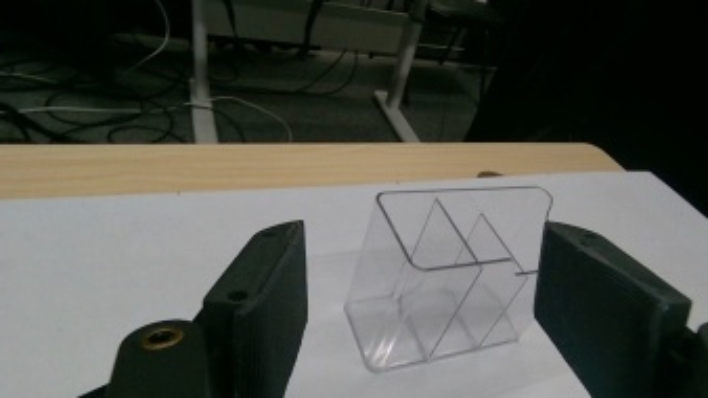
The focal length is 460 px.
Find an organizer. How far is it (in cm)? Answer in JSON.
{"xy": [438, 302], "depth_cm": 27.1}
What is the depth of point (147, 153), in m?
0.410
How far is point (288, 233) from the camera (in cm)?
9.5
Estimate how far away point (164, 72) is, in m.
1.571
